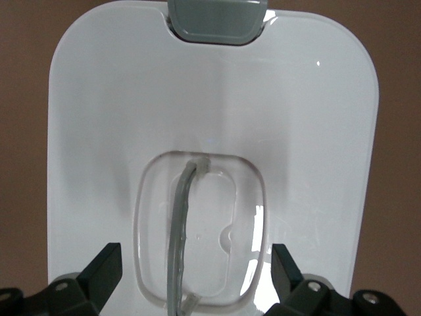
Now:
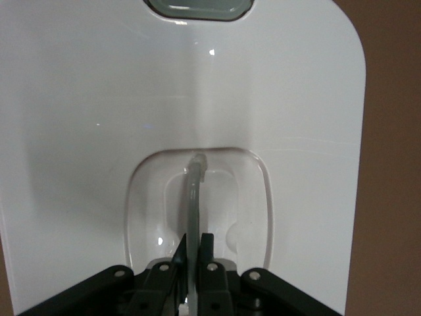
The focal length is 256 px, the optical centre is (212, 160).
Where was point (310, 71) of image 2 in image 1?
[335, 72]
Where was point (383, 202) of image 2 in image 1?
out of view
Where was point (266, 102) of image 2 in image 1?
[280, 108]
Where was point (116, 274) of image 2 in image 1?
on the gripper
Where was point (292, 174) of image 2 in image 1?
[313, 195]
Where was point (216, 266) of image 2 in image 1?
on the gripper
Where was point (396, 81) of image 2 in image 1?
out of view
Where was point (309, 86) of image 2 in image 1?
[333, 90]
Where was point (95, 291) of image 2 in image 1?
on the gripper
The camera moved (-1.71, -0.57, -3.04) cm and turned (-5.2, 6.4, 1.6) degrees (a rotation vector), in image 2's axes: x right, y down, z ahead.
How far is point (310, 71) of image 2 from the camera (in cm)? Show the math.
Same point in image 1: (335, 72)
Lens distortion: small
With the camera's turn undone = (335, 72) rotated by (5.2, -6.4, -1.6) degrees = (302, 47)
Parallax in y = 47 - 71 = -24 px
Pixels from centre = 47 - 160 = -113 px
Depth = (focal length * move down - pixels from centre * move ahead) / parallax = (256 * (-0.57) - (-113) * (-3.04)) / (-24) = (-145.92 - 343.52) / (-24) = -489.44 / (-24) = 20.4 cm
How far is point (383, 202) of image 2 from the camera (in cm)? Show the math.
Same point in image 1: out of view, so can't triangulate
Depth by eye ~ 40.4 cm
